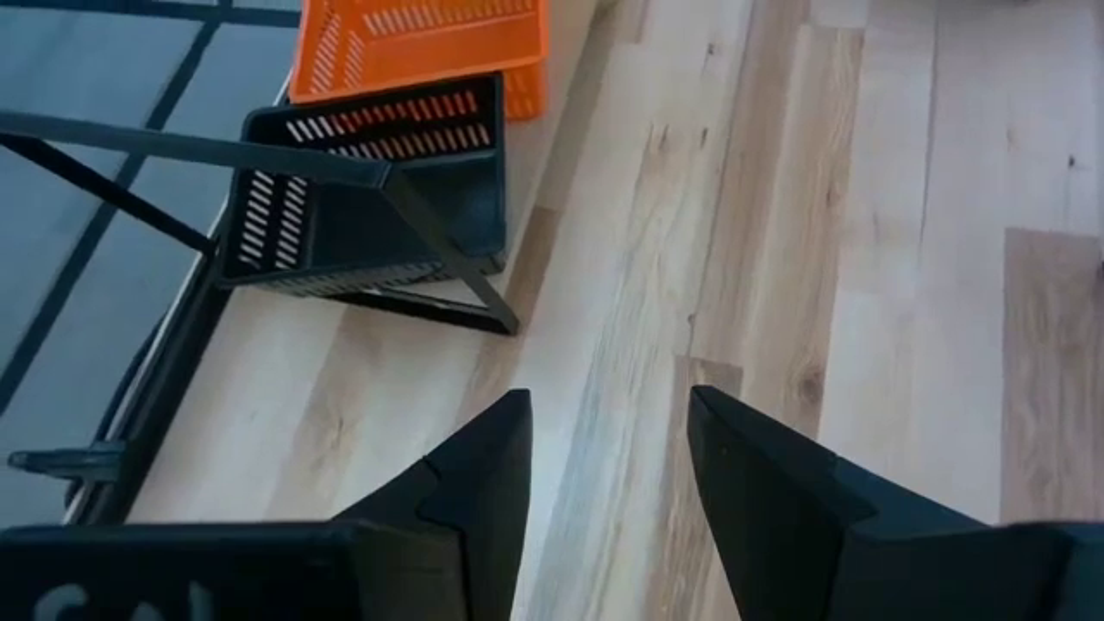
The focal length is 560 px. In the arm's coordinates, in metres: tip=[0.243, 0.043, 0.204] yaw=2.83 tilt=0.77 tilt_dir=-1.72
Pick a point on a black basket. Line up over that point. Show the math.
Black basket: at (319, 242)
Where the gripper would land: (639, 506)
Offset right in the picture ≈ -0.188 m
Offset up in the picture ≈ 0.156 m
Picture right, in the arm's axes = (cos(yaw), sin(yaw)) = (cos(2.83), sin(2.83)) = (-0.952, 0.307)
Picture up, in the arm's axes = (-sin(yaw), cos(yaw)) = (-0.307, -0.952)
Move = offset right * picture right + offset up * picture up = -0.188 * (-0.952, 0.307) + 0.156 * (-0.307, -0.952) = (0.131, -0.206) m
Target = tip + move = (0.243, 0.043) + (0.131, -0.206) = (0.374, -0.163) m
Length of the move = sqrt(0.131^2 + (-0.206)^2) = 0.244 m
Lined up already (within 0.02 m)? 0.244 >= 0.02, so no
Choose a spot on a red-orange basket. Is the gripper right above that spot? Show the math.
Red-orange basket: at (376, 43)
Where the gripper would land: (639, 506)
Offset right in the picture ≈ -0.167 m
Offset up in the picture ≈ 0.312 m
Picture right, in the arm's axes = (cos(yaw), sin(yaw)) = (cos(2.83), sin(2.83)) = (-0.952, 0.307)
Picture up, in the arm's axes = (-sin(yaw), cos(yaw)) = (-0.307, -0.952)
Move = offset right * picture right + offset up * picture up = -0.167 * (-0.952, 0.307) + 0.312 * (-0.307, -0.952) = (0.063, -0.348) m
Target = tip + move = (0.243, 0.043) + (0.063, -0.348) = (0.306, -0.305) m
Length of the move = sqrt(0.063^2 + (-0.348)^2) = 0.354 m
Lined up (within 0.02 m)? 0.354 >= 0.02, so no
